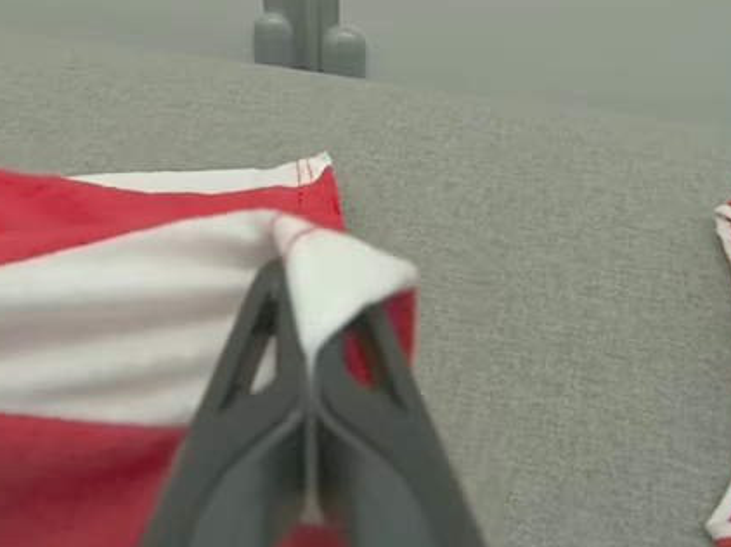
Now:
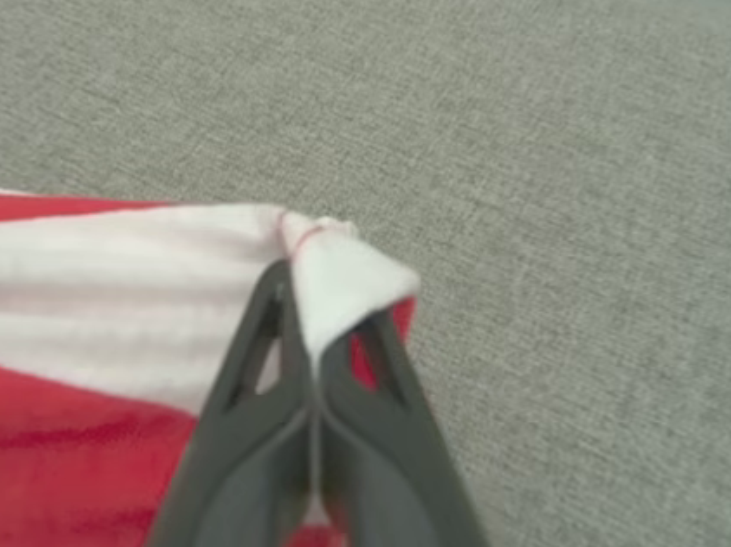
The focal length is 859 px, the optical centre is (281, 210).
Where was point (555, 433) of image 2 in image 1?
[410, 229]
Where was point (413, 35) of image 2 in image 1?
[323, 113]
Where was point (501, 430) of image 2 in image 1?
[388, 231]
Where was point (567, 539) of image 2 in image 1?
[421, 259]
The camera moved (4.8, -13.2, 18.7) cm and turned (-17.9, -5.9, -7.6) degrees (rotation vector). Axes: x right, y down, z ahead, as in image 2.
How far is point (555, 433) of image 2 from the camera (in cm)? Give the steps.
Match in image 1: (410, 229)
Lens distortion: small
Without the rotation = (410, 229) rotated by (17.9, 5.9, 7.6) degrees = (525, -24)
Shift in y = -24 - 433 = -457 px
Pixels from centre = -24 - 210 = -234 px
Depth = (focal length * move down - pixels from centre * move ahead) / shift = (859 * (-13.2) - (-234) * 18.7) / (-457) = (-11338.8 - (-4375.8)) / (-457) = -6963 / (-457) = 15.2 cm
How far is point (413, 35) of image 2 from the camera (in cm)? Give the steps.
Match in image 1: (323, 113)
Lens distortion: small
Without the rotation = (323, 113) rotated by (17.9, 5.9, 7.6) degrees = (454, -167)
Shift in y = -167 - 35 = -202 px
Pixels from centre = -167 - 210 = -377 px
Depth = (focal length * move down - pixels from centre * move ahead) / shift = (859 * (-13.2) - (-377) * 18.7) / (-202) = (-11338.8 - (-7049.9)) / (-202) = -4288.9 / (-202) = 21.2 cm
